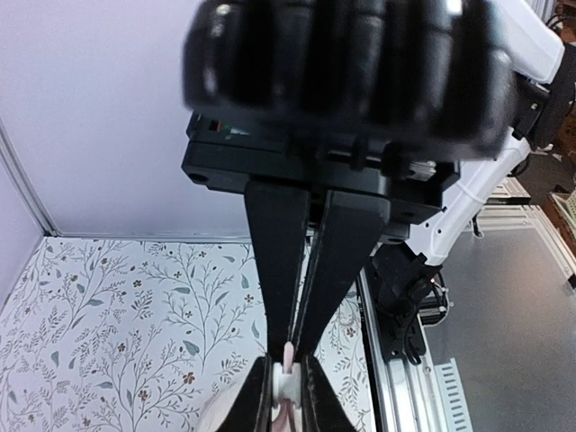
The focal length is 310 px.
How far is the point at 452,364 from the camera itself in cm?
38.5

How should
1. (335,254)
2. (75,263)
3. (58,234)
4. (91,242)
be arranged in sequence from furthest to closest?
1. (58,234)
2. (91,242)
3. (75,263)
4. (335,254)

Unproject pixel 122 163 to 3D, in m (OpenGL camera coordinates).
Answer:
(-0.310, 0.094, -0.525)

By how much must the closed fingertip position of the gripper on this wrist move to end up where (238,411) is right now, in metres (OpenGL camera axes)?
(-0.011, 0.004, 0.032)

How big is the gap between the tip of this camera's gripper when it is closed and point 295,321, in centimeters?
1.6

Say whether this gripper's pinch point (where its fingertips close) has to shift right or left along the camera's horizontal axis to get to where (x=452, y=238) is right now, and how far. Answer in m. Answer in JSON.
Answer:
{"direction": "right", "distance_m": 0.203}

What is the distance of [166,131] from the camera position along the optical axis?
49.0cm

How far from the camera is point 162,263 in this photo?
1.767 ft

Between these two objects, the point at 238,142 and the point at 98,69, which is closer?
the point at 238,142

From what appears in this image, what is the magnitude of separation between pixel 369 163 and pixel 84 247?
0.66 metres

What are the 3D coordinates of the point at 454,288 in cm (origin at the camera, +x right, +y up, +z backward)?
(30.8, -13.8, -48.8)

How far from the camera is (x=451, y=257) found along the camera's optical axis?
541mm

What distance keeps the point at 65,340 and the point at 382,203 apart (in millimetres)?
561

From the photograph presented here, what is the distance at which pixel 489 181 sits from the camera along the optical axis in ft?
0.98

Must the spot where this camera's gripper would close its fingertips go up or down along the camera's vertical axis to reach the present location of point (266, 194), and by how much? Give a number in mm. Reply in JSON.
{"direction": "up", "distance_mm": 57}

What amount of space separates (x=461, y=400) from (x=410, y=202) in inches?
16.39

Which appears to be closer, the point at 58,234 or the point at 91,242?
the point at 91,242

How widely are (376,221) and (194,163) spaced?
0.199ft

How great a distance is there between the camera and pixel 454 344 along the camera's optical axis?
1.344 feet

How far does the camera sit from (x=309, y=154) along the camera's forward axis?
9.3cm

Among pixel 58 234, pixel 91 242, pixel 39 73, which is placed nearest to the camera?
pixel 39 73

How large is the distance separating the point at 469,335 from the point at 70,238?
819mm

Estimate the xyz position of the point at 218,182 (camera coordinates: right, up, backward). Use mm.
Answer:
(-23, 10, -105)

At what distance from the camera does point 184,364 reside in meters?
0.40

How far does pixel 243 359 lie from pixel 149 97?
435 millimetres

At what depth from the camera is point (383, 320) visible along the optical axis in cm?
44.4

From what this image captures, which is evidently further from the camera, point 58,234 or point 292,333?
point 58,234
